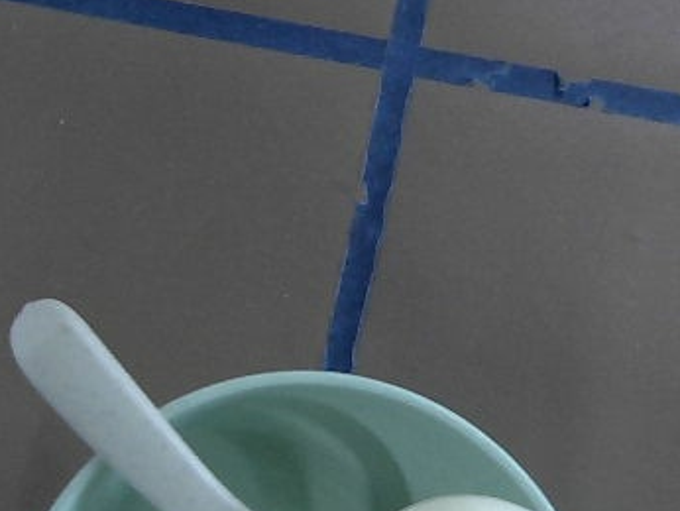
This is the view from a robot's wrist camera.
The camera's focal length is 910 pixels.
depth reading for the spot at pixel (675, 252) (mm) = 268
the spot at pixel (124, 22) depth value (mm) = 290
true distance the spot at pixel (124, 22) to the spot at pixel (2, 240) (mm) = 77
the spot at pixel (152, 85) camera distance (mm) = 287
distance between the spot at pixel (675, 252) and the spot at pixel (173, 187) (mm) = 152
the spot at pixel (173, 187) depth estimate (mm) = 280
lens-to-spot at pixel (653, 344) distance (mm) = 263
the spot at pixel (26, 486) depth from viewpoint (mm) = 266
